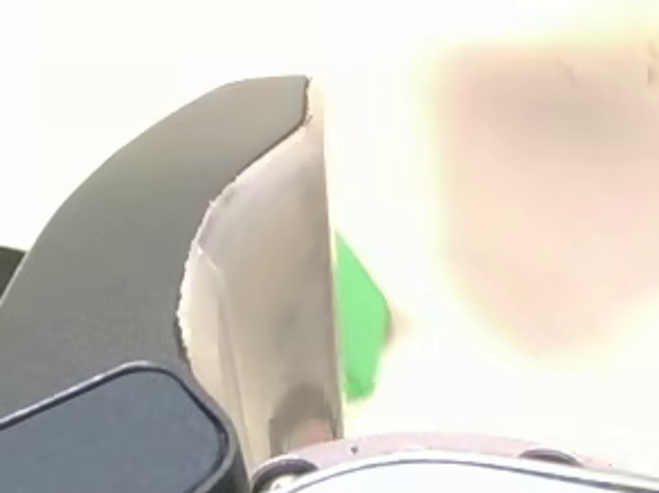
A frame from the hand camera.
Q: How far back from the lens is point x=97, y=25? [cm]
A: Approximately 23.0cm
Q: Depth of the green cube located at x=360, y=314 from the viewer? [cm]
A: Approximately 26.6cm
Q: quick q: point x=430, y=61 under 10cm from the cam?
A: No
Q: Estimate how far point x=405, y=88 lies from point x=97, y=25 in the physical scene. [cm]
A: Approximately 8.4cm
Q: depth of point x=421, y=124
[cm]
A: Approximately 23.0cm
